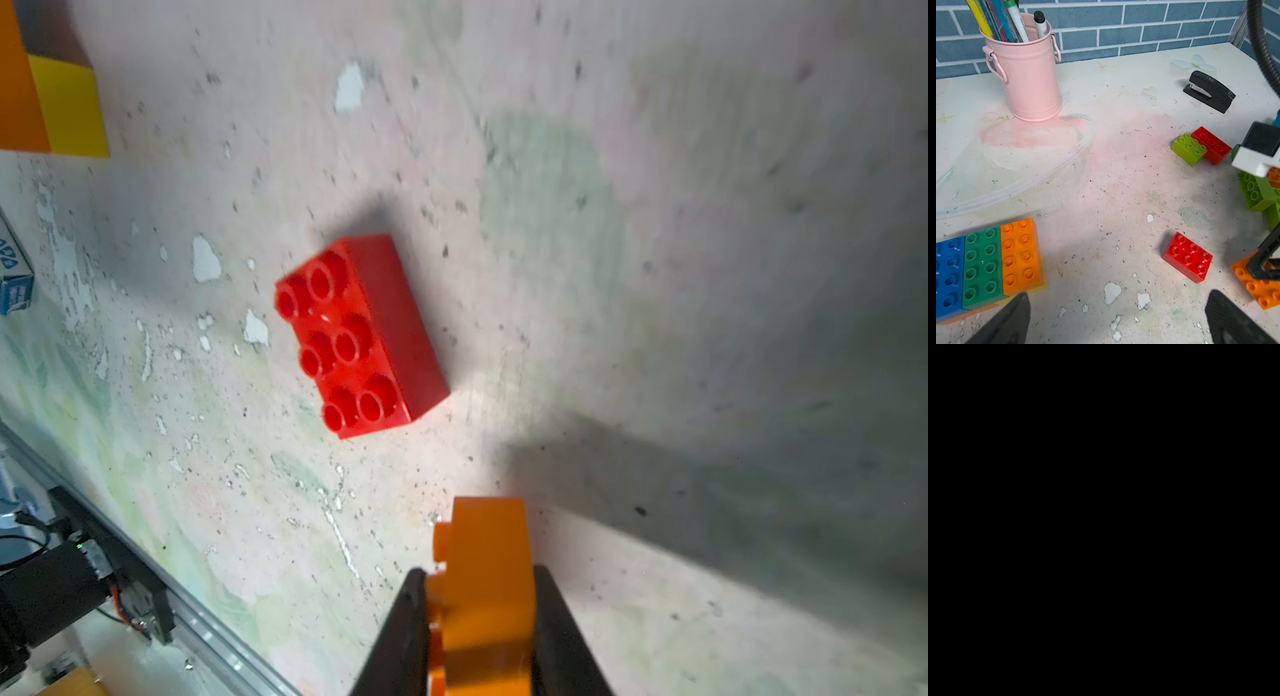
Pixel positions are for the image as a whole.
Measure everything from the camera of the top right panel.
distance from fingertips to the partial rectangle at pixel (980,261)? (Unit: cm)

I estimate 15.9cm.

